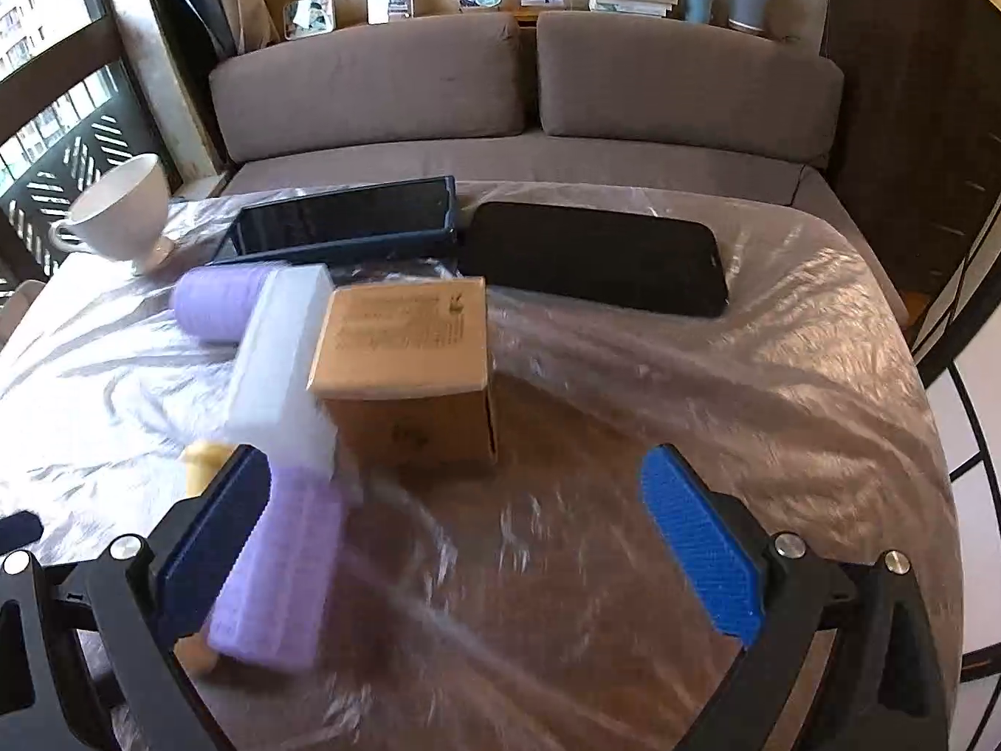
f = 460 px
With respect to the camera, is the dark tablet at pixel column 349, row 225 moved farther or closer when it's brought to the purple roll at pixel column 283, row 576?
Closer

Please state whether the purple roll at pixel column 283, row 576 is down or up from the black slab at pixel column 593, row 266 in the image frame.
Down

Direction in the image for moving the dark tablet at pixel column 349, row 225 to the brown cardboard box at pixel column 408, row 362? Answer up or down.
Down

